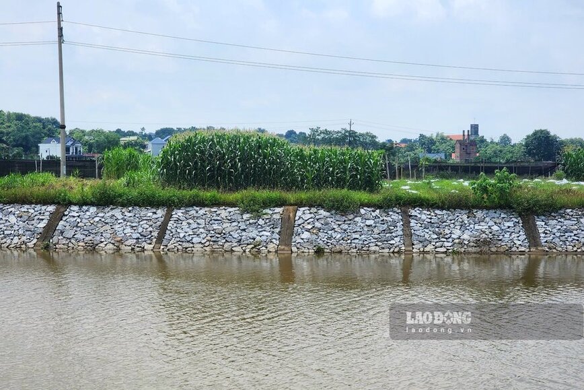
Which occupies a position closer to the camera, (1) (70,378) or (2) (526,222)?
(1) (70,378)

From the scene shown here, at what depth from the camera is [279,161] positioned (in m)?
25.2

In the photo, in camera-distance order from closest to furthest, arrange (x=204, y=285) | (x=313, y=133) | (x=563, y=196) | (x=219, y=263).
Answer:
(x=204, y=285) → (x=219, y=263) → (x=563, y=196) → (x=313, y=133)

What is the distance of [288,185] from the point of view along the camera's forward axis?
2520 centimetres

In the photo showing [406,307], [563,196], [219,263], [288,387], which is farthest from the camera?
[563,196]

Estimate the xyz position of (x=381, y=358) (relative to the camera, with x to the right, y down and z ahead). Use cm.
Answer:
(142, 258, 964)

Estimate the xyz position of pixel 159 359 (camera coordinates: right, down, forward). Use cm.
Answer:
(-208, 258, 958)

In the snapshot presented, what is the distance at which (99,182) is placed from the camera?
26438 mm

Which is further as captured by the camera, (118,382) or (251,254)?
(251,254)

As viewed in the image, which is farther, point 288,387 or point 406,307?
point 406,307

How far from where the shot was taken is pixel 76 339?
1055 cm

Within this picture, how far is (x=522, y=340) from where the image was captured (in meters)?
10.4

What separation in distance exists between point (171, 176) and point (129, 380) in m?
16.8

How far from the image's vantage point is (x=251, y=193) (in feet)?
74.5

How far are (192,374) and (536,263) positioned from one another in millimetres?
13328

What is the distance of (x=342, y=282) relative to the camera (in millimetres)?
15516

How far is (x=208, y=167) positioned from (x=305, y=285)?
35.1 feet

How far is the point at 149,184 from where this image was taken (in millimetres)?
24703

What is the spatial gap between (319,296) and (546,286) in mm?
5577

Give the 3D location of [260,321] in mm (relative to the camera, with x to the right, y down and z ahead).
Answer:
(-597, 2415, 11633)

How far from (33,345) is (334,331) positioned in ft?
17.0

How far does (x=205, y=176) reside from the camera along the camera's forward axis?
2467 centimetres

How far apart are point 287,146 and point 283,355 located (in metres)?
16.8
